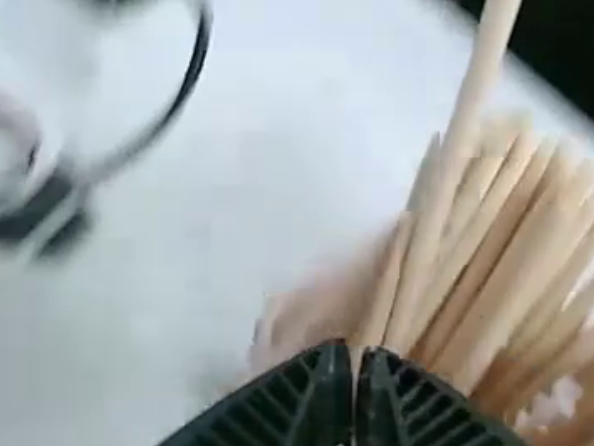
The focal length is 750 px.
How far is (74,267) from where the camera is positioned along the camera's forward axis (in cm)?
34.6

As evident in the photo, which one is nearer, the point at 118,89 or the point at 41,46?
the point at 41,46

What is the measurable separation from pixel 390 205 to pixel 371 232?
0.021m

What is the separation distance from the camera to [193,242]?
36.6 centimetres

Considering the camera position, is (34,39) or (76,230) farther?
(76,230)

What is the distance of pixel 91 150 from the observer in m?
0.386

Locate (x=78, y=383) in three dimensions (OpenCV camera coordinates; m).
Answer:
(-0.086, 0.064, 0.312)

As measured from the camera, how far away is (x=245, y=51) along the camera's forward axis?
0.438m

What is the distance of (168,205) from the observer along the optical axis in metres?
0.375

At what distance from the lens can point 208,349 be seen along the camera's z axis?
0.331 metres

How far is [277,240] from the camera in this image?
37.5 centimetres

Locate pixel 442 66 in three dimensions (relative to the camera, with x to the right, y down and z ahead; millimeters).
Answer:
(89, -97, 460)

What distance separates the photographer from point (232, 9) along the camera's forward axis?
453mm

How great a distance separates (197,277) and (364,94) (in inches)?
6.02

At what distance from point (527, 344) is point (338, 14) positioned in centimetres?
31.6

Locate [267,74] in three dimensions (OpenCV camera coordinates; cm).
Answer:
(-1.6, -8.3, 43.1)

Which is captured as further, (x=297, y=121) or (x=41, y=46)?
(x=297, y=121)

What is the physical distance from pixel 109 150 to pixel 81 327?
0.100m

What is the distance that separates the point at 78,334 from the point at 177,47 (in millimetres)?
179

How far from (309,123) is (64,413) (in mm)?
196

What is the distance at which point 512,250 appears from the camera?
0.189 meters
